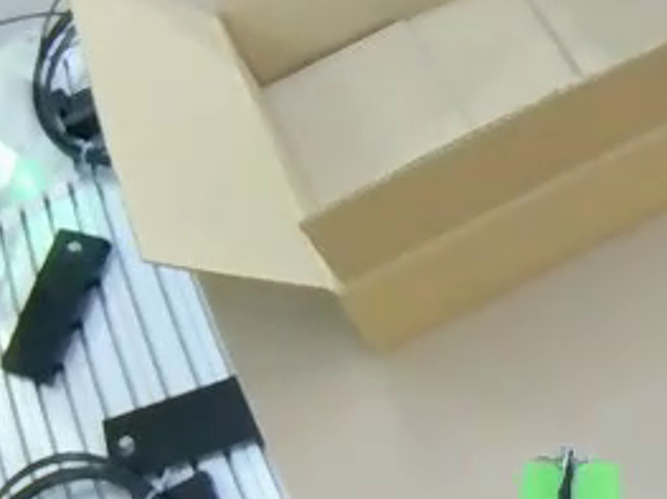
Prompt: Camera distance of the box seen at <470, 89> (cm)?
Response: Approx. 67.0 centimetres.

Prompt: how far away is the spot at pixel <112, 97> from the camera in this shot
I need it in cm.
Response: Approx. 49.3 centimetres.

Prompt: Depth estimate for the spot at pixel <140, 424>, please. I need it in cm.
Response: Approx. 77.3 centimetres.

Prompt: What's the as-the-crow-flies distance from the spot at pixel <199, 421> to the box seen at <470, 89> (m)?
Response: Approx. 0.351 metres.

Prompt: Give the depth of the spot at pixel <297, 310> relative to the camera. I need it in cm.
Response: Approx. 62.5 centimetres.

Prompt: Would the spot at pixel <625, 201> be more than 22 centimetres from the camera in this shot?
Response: Yep.

